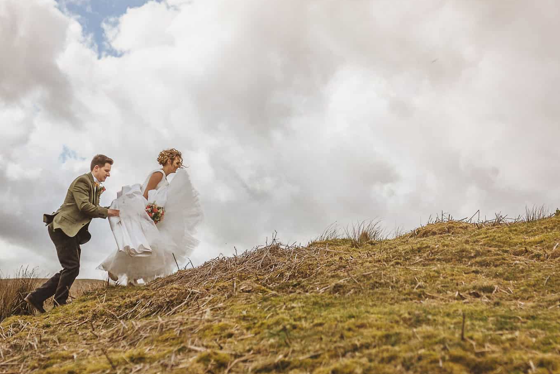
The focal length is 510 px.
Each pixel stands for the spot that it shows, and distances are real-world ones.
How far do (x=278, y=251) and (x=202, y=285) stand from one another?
1.67 metres

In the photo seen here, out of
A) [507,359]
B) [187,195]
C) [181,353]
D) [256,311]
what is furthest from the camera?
[187,195]

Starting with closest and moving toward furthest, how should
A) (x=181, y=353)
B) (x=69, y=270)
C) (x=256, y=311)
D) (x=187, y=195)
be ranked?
(x=181, y=353) < (x=256, y=311) < (x=69, y=270) < (x=187, y=195)

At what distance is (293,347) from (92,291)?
7.01m

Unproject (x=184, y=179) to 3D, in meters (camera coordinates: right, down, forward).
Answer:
(-2.15, -0.18, 11.89)

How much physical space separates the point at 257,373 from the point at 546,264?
4.26 metres

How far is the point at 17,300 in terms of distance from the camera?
1077 cm

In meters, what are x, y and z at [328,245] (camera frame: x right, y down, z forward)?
(0.89, 1.04, 9.05)

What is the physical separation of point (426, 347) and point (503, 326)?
35.0 inches

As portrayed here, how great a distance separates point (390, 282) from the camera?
5839 millimetres

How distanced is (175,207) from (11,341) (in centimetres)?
525

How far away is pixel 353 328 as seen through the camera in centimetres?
427

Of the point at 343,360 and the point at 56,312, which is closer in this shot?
the point at 343,360

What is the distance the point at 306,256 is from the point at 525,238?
343cm

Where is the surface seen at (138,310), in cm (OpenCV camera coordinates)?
(-180, 158, 687)

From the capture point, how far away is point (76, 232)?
33.3ft

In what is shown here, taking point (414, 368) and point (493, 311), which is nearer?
point (414, 368)

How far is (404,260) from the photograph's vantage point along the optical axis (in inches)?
281

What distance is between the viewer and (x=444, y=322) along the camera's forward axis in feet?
13.8

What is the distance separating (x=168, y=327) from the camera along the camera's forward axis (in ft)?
17.8

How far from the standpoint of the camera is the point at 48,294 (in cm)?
1013

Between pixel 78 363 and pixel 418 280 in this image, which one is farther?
pixel 418 280

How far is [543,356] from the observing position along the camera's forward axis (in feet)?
11.2
